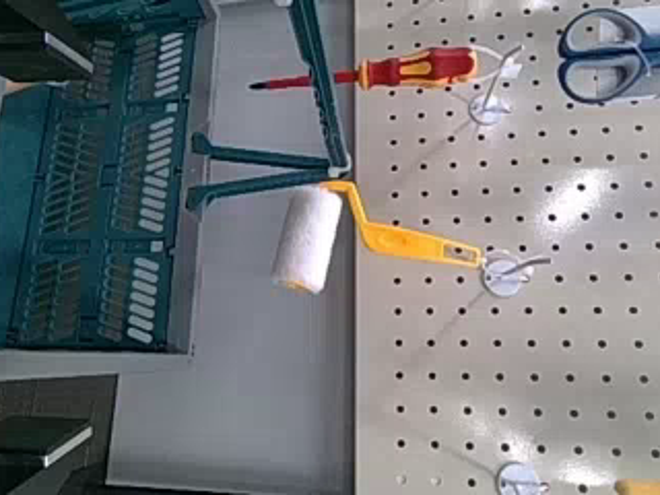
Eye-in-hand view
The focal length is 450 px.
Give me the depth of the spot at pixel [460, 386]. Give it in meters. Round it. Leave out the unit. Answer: 0.40
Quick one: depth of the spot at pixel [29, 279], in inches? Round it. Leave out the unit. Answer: 13
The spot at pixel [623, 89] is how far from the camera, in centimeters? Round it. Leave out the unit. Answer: 37
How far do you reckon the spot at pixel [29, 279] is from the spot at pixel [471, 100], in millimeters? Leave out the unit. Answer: 437
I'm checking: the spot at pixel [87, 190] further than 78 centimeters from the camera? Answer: no
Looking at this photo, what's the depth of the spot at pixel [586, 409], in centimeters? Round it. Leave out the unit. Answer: 38
